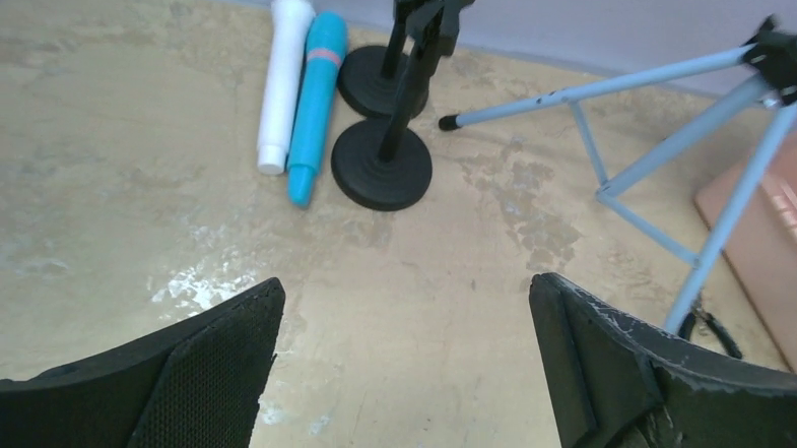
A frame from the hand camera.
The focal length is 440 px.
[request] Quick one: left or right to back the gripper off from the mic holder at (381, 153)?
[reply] right
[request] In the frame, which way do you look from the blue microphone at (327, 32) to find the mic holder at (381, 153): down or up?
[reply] down
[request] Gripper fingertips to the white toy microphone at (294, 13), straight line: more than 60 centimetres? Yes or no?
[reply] no
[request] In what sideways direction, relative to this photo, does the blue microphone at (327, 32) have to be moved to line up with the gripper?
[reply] right
